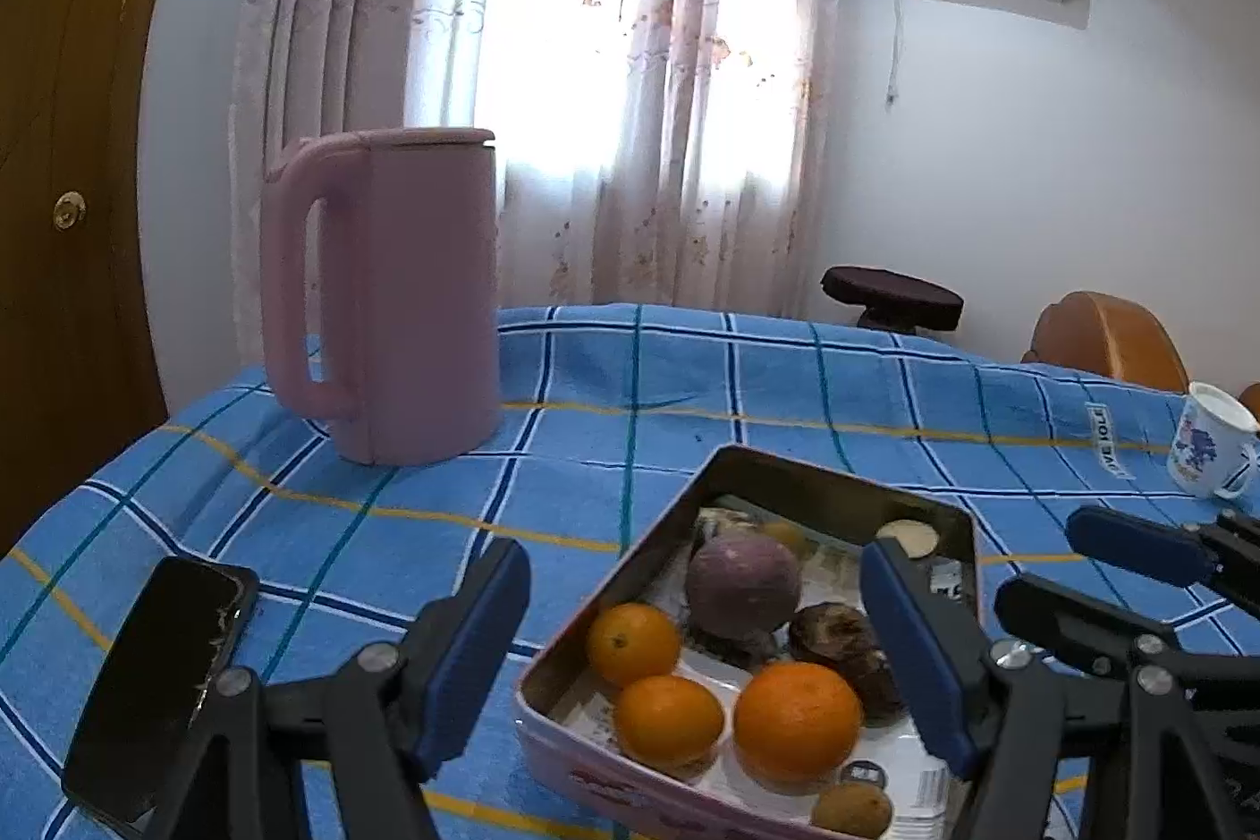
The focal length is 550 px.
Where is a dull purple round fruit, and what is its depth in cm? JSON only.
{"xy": [745, 581], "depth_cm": 20.9}
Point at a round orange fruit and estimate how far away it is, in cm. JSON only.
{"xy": [795, 717], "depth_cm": 15.7}
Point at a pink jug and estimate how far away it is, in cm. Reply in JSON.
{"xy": [407, 391], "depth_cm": 30.9}
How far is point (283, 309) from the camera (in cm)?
22.4
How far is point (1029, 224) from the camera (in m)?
2.077
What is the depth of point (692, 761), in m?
0.171
